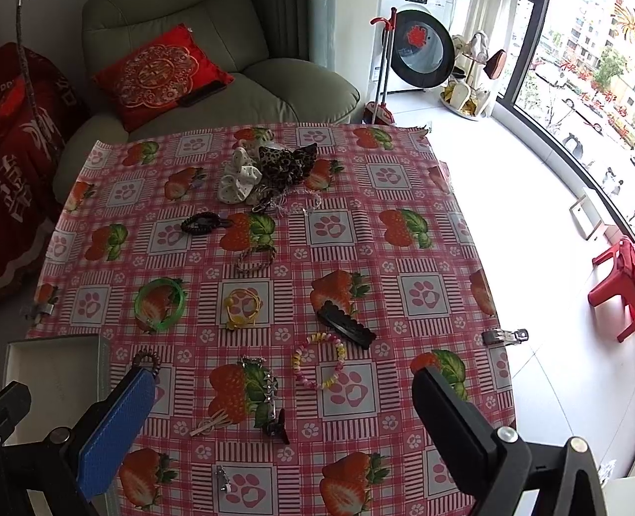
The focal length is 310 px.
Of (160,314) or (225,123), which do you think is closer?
(160,314)

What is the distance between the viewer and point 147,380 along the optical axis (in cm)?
9.8

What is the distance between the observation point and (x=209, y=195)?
0.501 meters

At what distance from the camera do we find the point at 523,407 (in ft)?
2.882

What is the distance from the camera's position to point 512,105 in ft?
5.806

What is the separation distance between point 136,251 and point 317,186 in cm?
32.6

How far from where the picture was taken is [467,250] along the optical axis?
0.475m

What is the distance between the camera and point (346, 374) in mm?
354

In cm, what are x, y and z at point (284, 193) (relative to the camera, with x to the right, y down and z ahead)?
(-5.4, -10.8, 50.0)

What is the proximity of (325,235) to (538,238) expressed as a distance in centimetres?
145.8

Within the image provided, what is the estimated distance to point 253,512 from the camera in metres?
0.253

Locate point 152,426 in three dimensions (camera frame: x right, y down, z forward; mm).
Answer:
(-200, 207, 295)

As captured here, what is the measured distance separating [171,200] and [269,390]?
1.210 feet

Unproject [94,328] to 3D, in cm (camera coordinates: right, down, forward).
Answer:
(-32.7, 9.9, 35.5)

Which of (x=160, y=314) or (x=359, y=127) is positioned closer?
(x=160, y=314)

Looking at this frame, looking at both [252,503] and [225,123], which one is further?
[225,123]

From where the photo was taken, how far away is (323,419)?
324mm

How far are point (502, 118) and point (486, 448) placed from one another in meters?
2.533

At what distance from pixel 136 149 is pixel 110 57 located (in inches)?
28.35

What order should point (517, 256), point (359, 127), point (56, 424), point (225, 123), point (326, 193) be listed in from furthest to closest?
point (517, 256), point (225, 123), point (359, 127), point (326, 193), point (56, 424)

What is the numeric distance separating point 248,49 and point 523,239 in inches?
61.47

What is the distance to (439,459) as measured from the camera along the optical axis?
297 mm

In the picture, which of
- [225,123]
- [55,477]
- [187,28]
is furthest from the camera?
[187,28]
